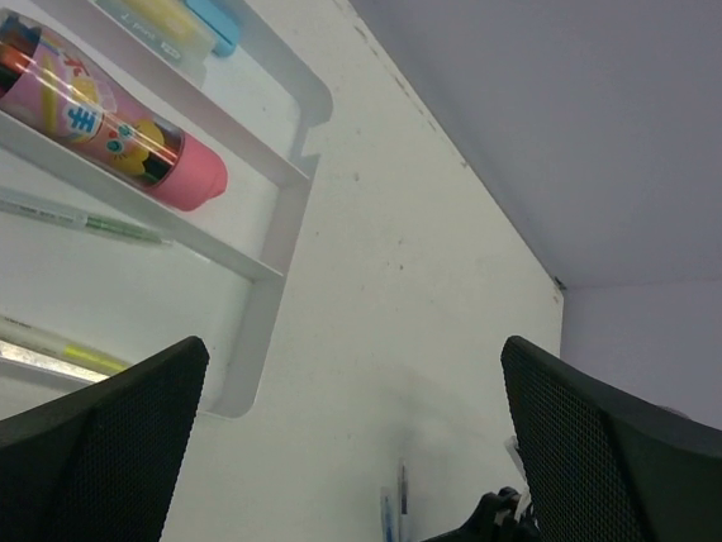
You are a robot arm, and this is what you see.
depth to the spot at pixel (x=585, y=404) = 92 mm
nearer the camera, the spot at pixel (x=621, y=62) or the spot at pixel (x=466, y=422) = the spot at pixel (x=621, y=62)
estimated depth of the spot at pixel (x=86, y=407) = 88 mm
